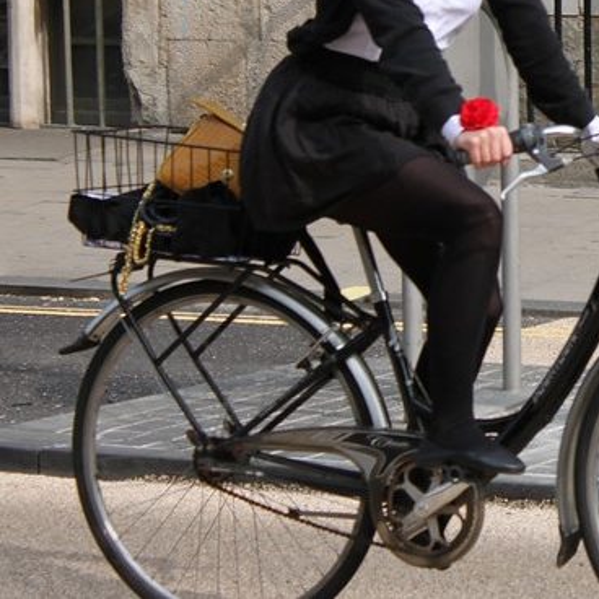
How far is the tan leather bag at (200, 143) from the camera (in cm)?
1050.0
